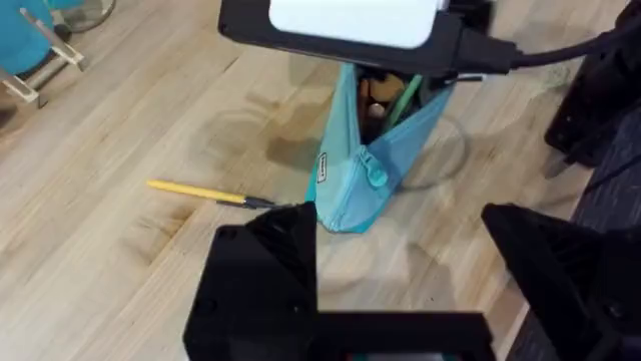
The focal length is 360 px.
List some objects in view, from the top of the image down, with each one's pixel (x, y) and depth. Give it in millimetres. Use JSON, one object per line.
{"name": "green pen", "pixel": [405, 99], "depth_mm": 414}
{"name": "light blue pencil case", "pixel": [352, 183], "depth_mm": 332}
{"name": "yellow pen", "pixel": [235, 200], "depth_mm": 406}

